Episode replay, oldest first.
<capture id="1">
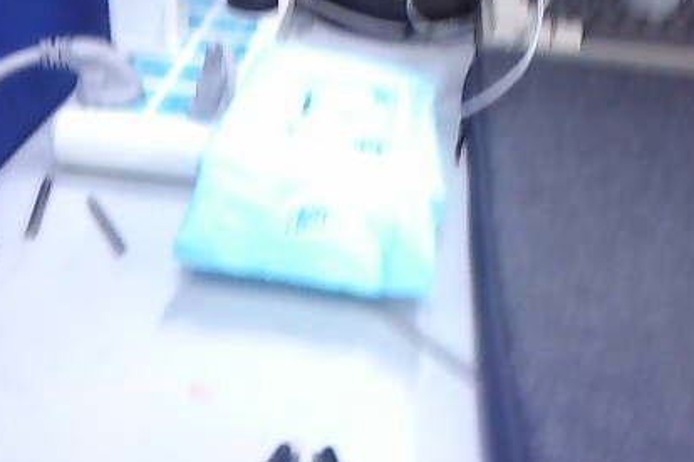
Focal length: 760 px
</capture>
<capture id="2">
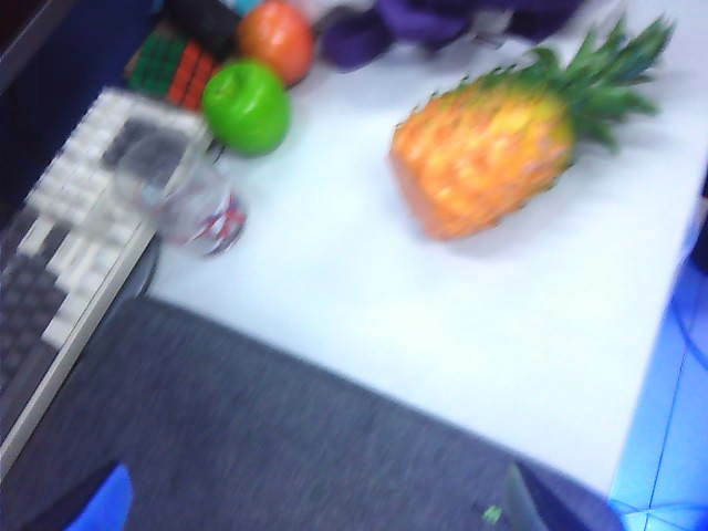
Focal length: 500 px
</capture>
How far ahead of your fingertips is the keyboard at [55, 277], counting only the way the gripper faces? 31.6cm
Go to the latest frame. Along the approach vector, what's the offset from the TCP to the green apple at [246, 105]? 39.5cm
